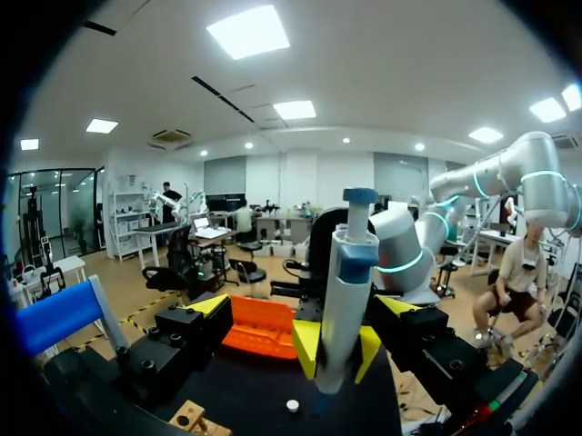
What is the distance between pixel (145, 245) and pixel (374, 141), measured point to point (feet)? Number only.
19.7
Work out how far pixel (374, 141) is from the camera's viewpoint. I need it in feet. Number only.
12.8
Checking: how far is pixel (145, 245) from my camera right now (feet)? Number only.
11.9
